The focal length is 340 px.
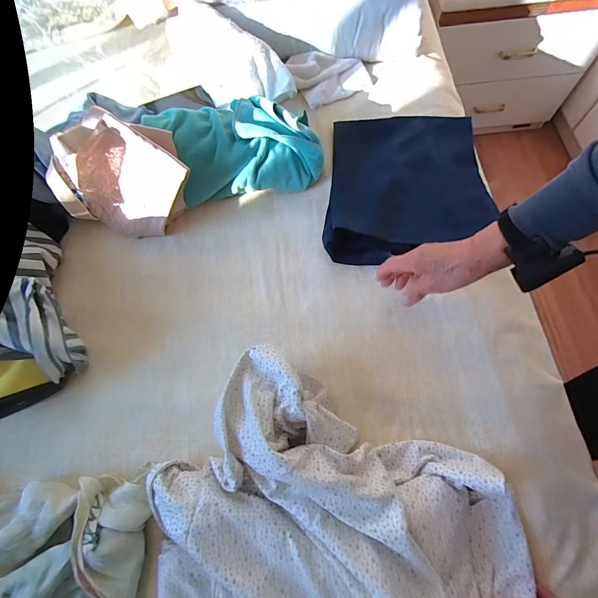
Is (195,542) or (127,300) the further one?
(127,300)

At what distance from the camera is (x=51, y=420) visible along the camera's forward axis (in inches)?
19.15

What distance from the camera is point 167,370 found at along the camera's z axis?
1.722ft

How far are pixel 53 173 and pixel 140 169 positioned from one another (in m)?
0.13

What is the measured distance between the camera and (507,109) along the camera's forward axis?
3.644 feet

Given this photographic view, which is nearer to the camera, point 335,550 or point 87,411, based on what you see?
point 335,550

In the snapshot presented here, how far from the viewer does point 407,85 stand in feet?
2.31

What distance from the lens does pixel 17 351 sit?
0.45 metres

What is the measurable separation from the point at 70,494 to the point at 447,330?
0.57m

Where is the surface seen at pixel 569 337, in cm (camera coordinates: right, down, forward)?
(80.3, 11.5, 100.4)

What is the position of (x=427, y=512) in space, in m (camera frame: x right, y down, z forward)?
(0.155, 0.257, 0.407)

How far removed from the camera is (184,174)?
21.01 inches

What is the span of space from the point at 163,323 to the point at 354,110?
0.55 metres

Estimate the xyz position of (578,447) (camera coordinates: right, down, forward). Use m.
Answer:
(0.389, 0.207, 0.469)

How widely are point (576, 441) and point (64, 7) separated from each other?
4.072 feet

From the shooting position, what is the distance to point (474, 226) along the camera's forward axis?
1.863ft

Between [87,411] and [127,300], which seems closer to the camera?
[87,411]

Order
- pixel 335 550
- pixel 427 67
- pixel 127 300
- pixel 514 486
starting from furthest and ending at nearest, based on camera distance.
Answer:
pixel 427 67 > pixel 127 300 > pixel 514 486 > pixel 335 550

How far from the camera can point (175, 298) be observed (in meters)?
0.57

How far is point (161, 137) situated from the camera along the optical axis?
0.53 metres

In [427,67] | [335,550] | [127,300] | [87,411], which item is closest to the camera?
[335,550]

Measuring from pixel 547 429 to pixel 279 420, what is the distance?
1.217 ft

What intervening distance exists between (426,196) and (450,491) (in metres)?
0.46
